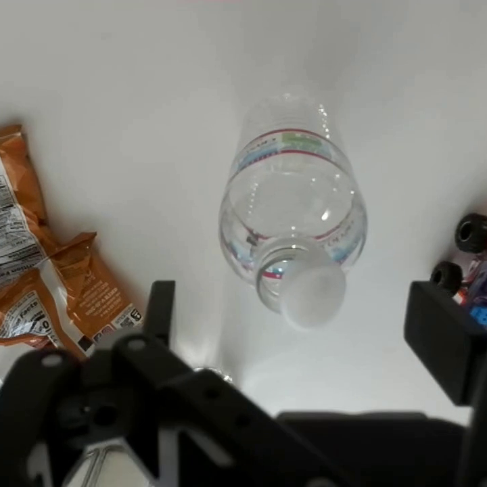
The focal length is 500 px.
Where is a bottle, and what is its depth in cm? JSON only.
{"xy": [293, 212], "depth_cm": 19.2}
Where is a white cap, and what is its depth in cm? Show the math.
Location: (314, 278)
Opposite edges: (312, 257), (312, 328)
Apparent size = 328 - 257 = 71 px
Actual size ~ 2.4 cm
Depth = focal length * actual size / apparent size = 500 * 2.4 / 71 = 16.9 cm
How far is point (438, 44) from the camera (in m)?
0.302
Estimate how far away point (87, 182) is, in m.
0.378
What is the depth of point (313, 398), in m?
0.448
